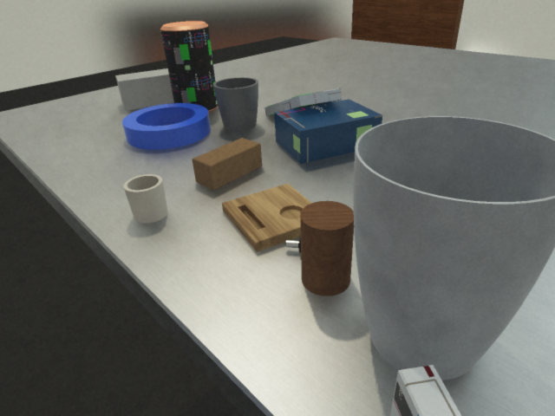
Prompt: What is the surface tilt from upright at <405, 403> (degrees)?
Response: 0°

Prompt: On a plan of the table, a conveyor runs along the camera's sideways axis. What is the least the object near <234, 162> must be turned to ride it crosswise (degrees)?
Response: 44°

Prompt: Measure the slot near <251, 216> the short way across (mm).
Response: 7 millimetres

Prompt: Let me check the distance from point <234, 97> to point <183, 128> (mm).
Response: 75 millimetres

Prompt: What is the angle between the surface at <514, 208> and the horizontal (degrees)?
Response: 89°

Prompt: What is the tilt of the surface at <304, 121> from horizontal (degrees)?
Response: 0°

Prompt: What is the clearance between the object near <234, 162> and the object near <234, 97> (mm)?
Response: 89 millimetres

